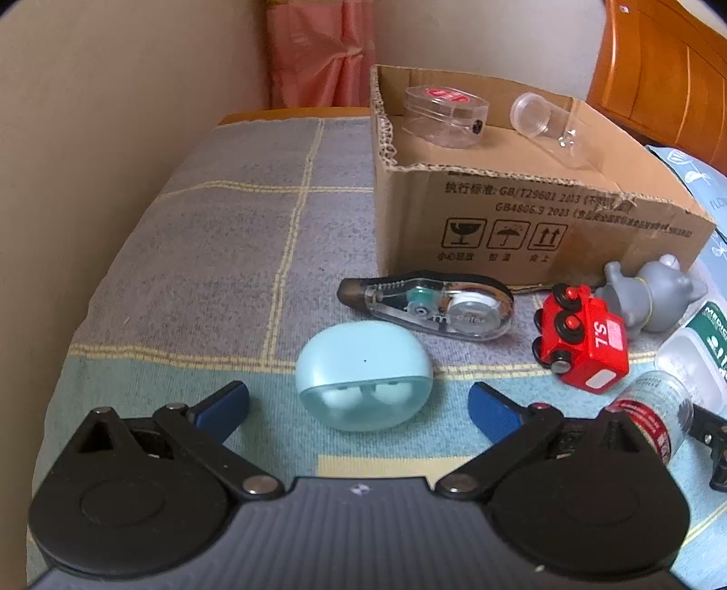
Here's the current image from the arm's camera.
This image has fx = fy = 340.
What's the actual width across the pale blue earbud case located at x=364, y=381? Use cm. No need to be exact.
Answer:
~6 centimetres
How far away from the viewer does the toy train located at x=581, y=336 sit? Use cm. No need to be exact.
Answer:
~14 centimetres
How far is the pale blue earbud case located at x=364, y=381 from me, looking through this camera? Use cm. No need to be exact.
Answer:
~13 centimetres
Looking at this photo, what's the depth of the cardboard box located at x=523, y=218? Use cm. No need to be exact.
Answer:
~14 centimetres
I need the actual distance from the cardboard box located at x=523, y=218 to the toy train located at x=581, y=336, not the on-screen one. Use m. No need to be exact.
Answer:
~0.06 metres
